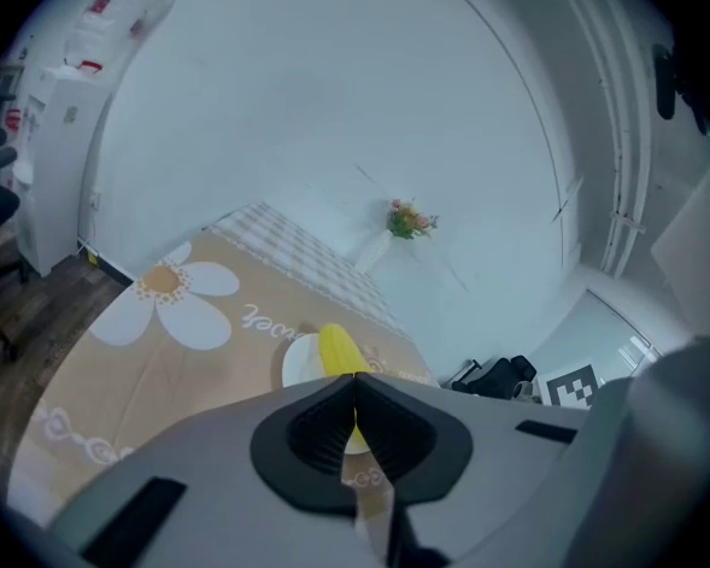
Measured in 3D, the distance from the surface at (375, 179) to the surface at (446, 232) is 43.3 cm.
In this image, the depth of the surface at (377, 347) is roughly 36.3 cm.
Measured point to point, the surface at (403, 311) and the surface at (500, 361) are 171.1 cm apart.
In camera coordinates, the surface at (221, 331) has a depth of 15.4 cm.
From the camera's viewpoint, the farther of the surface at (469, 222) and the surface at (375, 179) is the surface at (469, 222).
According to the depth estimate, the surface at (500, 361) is 168.2 cm from the camera.
